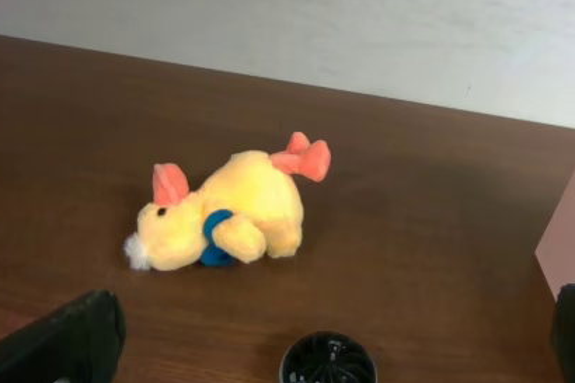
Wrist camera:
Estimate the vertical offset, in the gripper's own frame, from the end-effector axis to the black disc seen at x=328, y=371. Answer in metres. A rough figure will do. down: 0.14 metres
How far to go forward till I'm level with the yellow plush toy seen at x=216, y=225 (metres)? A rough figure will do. 0.18 metres
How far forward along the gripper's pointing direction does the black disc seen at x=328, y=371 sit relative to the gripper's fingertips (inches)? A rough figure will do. 4 inches
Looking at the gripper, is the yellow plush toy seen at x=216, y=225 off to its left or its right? left
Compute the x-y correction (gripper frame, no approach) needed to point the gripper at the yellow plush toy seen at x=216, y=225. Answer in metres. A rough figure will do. left: 0.08 metres / down: 0.10 metres
